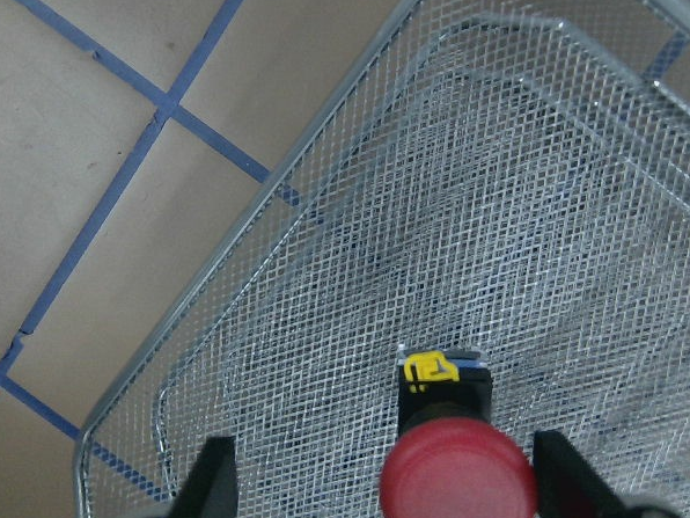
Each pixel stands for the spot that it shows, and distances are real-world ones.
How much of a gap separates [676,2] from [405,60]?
11.1 cm

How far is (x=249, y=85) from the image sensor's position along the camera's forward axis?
1.123ft

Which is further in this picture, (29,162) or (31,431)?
(31,431)

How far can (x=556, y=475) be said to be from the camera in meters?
0.131

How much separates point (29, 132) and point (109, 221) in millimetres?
80

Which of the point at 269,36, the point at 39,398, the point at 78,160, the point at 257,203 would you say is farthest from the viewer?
the point at 39,398

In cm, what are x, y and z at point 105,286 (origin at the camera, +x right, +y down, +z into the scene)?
(-16.7, 1.9, 37.4)

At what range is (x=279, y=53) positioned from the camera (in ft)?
1.106

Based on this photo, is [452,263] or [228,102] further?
[228,102]

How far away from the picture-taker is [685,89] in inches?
11.98

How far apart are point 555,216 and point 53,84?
12.92 inches

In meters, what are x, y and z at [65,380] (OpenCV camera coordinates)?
(-0.203, 0.088, 0.390)

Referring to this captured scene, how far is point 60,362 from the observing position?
1.271 ft

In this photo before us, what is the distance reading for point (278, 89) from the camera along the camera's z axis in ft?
1.118

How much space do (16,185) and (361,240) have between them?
0.242 m

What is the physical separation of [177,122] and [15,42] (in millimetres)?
121

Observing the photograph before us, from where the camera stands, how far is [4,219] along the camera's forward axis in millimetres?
374

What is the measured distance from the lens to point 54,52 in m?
0.351

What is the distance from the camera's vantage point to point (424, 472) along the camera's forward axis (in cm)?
14.3

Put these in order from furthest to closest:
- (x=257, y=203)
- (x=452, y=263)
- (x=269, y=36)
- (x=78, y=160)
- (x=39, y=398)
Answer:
(x=39, y=398)
(x=78, y=160)
(x=269, y=36)
(x=452, y=263)
(x=257, y=203)

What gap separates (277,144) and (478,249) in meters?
0.143

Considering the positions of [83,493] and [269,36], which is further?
[269,36]

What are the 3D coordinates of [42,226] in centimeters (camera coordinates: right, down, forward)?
(-21.0, -2.3, 37.2)
